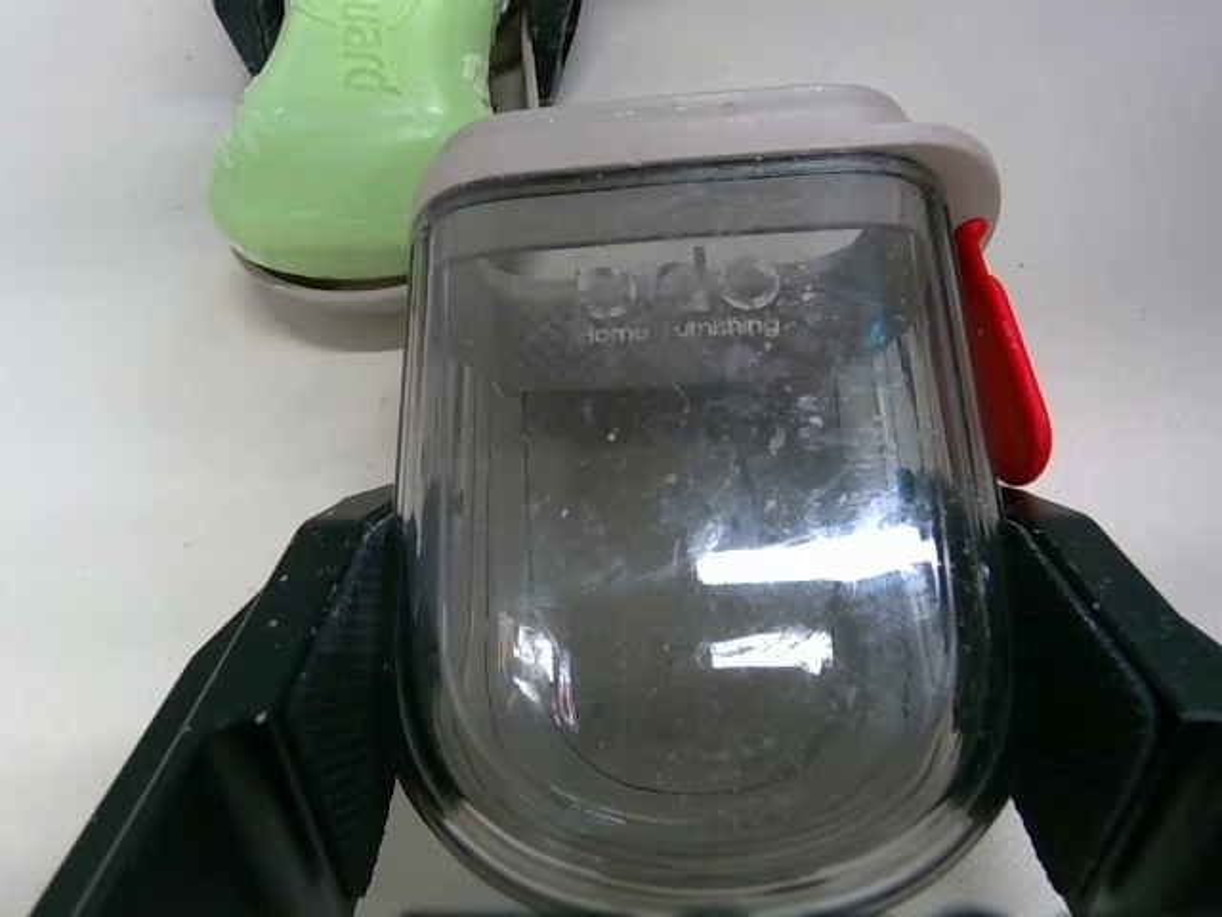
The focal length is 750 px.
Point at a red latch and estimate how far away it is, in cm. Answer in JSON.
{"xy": [1009, 375], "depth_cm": 8.6}
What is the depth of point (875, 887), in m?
0.069
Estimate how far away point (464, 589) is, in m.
0.076
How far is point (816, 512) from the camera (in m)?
0.076
